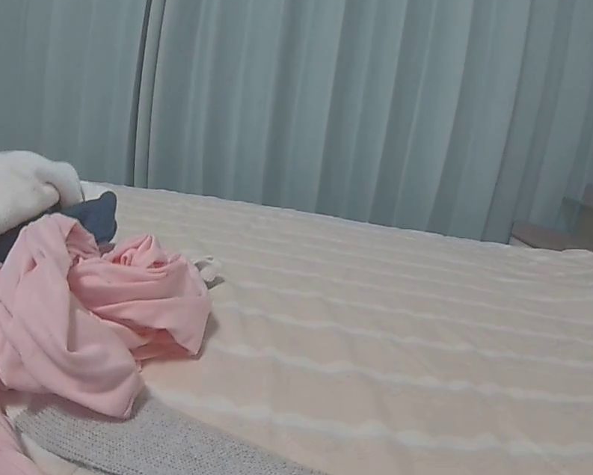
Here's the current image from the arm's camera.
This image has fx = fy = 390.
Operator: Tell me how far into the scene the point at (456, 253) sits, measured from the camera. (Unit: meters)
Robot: That's 0.819 m.
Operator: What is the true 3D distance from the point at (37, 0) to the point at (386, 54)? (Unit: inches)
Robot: roughly 50.9 in
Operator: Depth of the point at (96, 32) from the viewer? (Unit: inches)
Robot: Estimated at 47.8 in.
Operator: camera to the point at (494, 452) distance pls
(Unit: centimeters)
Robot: About 22.6 cm.
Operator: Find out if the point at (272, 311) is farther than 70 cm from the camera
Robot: no
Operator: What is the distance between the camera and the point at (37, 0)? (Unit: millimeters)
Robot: Around 1201 mm.
